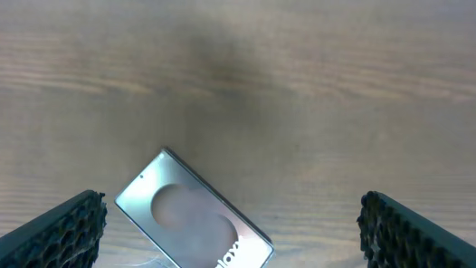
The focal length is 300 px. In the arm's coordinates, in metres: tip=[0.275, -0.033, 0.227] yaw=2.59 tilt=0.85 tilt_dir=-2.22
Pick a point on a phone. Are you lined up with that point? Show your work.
Phone: pixel (201, 232)
Where the gripper would land if lowered straight down: (208, 219)
Error right in the picture: about -0.007 m
Error up in the picture: about -0.013 m
Picture right, in the arm's axes = (cos(yaw), sin(yaw)) = (cos(2.59), sin(2.59)) = (-0.852, 0.524)
Picture up, in the arm's axes = (-sin(yaw), cos(yaw)) = (-0.524, -0.852)
Move = error right * picture right + error up * picture up = -0.007 * (-0.852, 0.524) + (-0.013) * (-0.524, -0.852) = (0.013, 0.007) m
Target = tip + move = (0.275, -0.033) + (0.013, 0.007) = (0.288, -0.026) m
Length of the move = sqrt(0.013^2 + 0.007^2) = 0.015 m
Lined up (within 0.02 m)? 0.015 < 0.02, so yes
